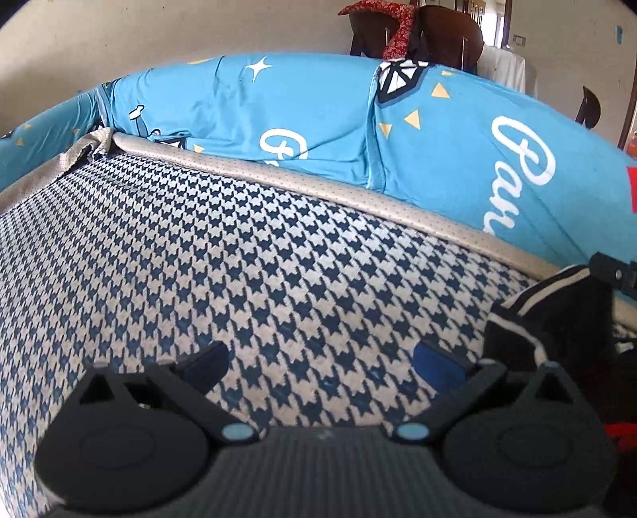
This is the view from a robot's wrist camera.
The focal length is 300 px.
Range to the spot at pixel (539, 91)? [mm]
1603 mm
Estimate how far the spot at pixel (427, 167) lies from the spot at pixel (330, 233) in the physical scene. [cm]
13.6 cm
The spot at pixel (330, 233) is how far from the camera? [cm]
30.7 cm
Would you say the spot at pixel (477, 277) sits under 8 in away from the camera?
no
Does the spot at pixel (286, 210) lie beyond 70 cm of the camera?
no
